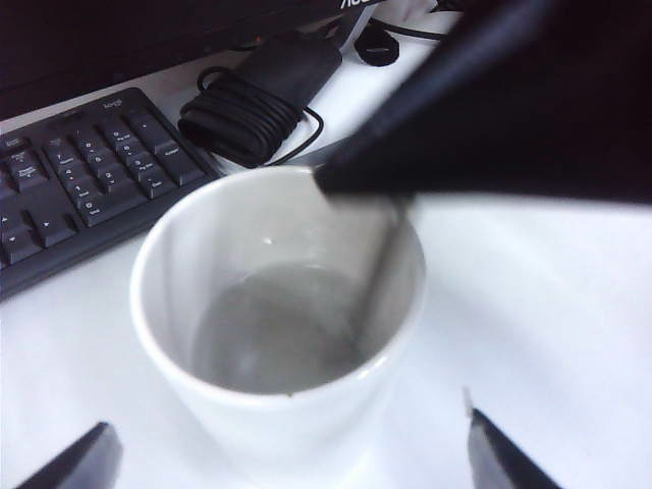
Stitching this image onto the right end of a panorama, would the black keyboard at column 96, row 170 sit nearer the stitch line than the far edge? yes
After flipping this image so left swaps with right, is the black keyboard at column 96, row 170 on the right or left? right
